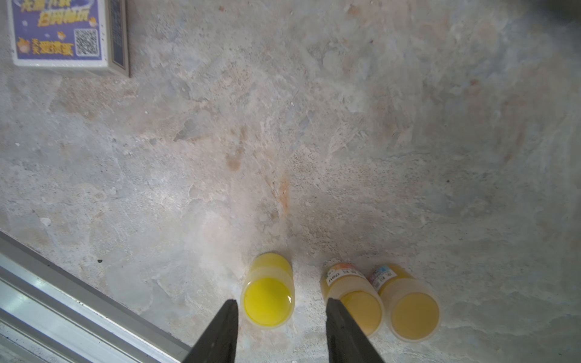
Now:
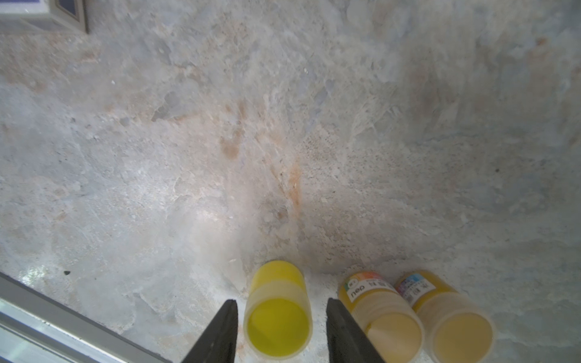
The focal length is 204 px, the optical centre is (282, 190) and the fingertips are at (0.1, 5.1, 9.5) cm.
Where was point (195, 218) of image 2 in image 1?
[204, 217]
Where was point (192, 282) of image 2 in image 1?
[200, 271]
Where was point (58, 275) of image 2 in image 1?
[93, 263]
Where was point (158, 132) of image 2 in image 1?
[178, 149]
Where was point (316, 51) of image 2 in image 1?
[300, 89]
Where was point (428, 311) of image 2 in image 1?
[388, 292]
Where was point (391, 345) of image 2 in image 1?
[358, 318]
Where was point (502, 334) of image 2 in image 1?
[463, 322]
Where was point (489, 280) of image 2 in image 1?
[448, 273]
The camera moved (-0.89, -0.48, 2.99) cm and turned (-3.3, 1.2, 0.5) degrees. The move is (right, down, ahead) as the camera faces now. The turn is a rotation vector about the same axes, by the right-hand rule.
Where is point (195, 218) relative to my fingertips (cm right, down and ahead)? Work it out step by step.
Same point in image 1: (204, 217)
Lens distortion: small
Corrected for the turn = (204, 217) rotated by (3.3, -1.2, -0.5) degrees = (200, 206)
Disparity in y = 206 - 218 = -12 px
Pixels from centre = 206 - 190 = 16 px
Depth = (focal length · move down - pixels from centre · move ahead) / disparity = (204 · (-0.48) - 16 · 2.99) / (-12) = (-97.92 - 47.84) / (-12) = -145.76 / (-12) = 12.1 cm
Right of the camera ≈ -5.2 cm
Down from the camera ≈ 1.5 cm
Offset = (right, down, depth) - fingertips = (-5.2, 1.5, 12.1) - (0.1, 5.1, 9.5) = (-5.3, -3.6, 2.6) cm
Would the fingertips close on that exact spot? no
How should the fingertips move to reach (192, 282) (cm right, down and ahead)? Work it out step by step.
Same point in image 1: (200, 271)
Lens distortion: small
Corrected for the turn = (200, 271) rotated by (3.3, -1.2, -0.5) degrees = (197, 259)
Disparity in y = 259 - 282 = -23 px
Pixels from centre = 259 - 190 = 69 px
Depth = (focal length · move down - pixels from centre · move ahead) / disparity = (204 · (-0.48) - 69 · 2.99) / (-23) = (-97.92 - 206.31) / (-23) = -304.23 / (-23) = 13.2 cm
Right of the camera ≈ -5.8 cm
Down from the camera ≈ 5.5 cm
Offset = (right, down, depth) - fingertips = (-5.8, 5.5, 13.2) - (0.1, 5.1, 9.5) = (-5.9, 0.4, 3.7) cm
Would the fingertips close on that exact spot? no
